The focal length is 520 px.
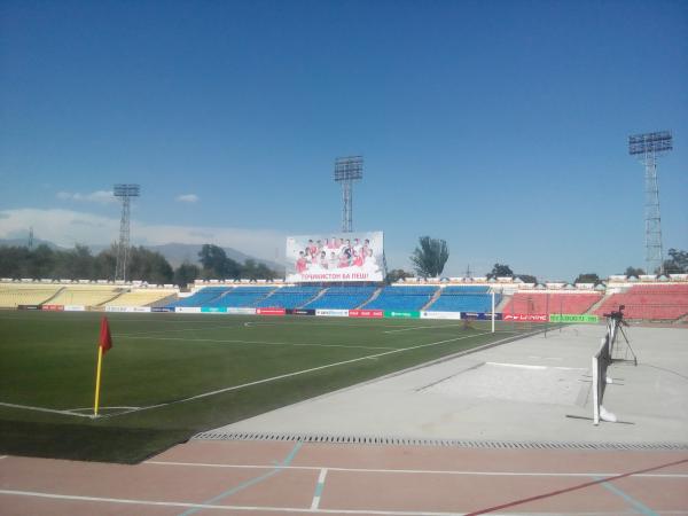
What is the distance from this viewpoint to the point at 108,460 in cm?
703

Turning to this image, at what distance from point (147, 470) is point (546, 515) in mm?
4807

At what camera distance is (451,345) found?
2536 centimetres

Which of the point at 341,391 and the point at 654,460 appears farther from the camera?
the point at 341,391

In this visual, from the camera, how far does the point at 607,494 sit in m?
6.00

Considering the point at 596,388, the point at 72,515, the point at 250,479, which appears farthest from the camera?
the point at 596,388

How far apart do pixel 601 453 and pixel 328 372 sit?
958cm

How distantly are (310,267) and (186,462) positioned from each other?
191 feet

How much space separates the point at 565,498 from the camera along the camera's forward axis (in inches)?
231

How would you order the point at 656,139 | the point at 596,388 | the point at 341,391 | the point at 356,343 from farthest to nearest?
the point at 656,139 > the point at 356,343 > the point at 341,391 > the point at 596,388

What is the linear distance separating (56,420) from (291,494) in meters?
5.96

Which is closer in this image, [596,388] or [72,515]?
[72,515]

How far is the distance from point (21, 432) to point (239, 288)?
7018cm

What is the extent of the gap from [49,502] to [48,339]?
2408 centimetres

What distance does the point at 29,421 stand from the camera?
940 cm

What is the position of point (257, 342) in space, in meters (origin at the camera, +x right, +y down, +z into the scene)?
(-4.48, 4.36, 26.81)

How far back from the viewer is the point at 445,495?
5926 mm

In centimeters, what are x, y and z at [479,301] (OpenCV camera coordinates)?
(1557, 493, 5941)

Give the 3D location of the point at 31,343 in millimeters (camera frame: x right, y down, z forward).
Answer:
(-14771, 4038, 24500)

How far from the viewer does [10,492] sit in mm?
5891

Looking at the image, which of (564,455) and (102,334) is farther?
(102,334)

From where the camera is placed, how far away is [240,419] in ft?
31.7

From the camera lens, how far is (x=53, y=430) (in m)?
8.64
